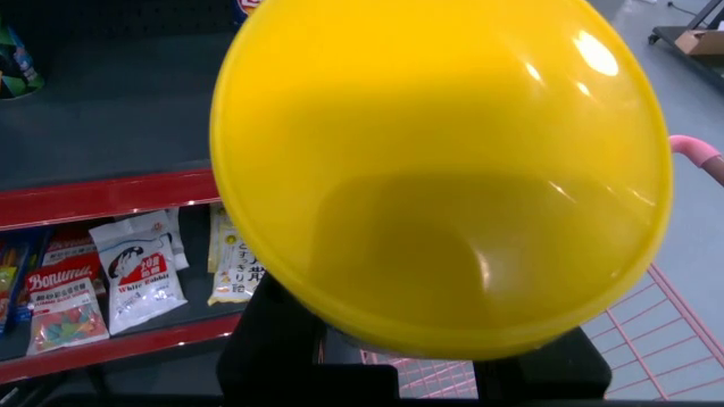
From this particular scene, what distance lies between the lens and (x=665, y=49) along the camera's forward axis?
7.864 ft

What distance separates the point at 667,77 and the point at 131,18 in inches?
107.43

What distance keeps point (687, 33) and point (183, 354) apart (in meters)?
3.060

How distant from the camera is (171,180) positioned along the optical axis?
1.265 ft

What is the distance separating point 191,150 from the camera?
407 mm

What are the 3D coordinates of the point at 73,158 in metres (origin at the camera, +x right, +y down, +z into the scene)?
(-0.305, -0.047, 0.391)

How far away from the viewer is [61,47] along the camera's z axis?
0.520 meters

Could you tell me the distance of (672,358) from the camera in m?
1.212

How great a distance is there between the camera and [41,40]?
52.5 centimetres

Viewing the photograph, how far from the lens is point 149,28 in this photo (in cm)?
55.2

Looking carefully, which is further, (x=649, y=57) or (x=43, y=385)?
(x=649, y=57)

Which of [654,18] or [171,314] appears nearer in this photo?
[171,314]

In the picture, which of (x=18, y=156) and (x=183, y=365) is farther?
(x=183, y=365)

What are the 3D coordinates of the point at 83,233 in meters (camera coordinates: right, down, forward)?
(-0.568, 0.061, 0.755)

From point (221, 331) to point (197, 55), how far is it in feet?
1.619

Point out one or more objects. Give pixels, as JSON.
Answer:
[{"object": "yellow lid", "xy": [440, 169]}]

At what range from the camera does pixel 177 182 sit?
1.274 ft

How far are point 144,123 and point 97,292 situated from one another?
1.444 feet
